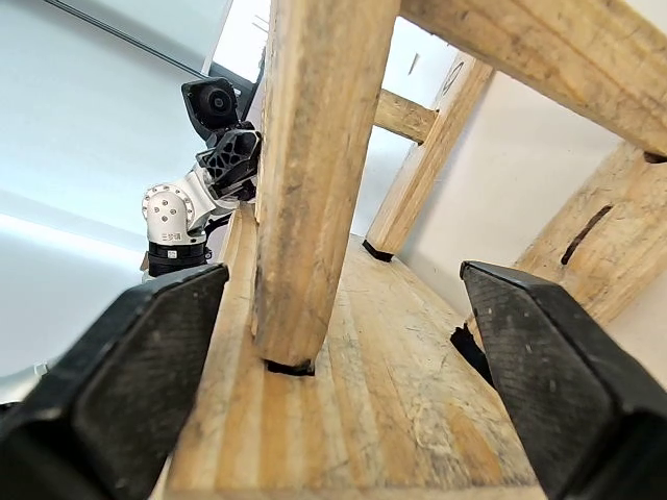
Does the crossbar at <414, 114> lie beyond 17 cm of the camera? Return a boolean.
True
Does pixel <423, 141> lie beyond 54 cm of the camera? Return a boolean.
False
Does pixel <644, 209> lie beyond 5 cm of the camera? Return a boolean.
True
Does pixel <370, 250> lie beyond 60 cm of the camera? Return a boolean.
False
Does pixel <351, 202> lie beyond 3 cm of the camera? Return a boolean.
True
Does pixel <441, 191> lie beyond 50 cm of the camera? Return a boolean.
False
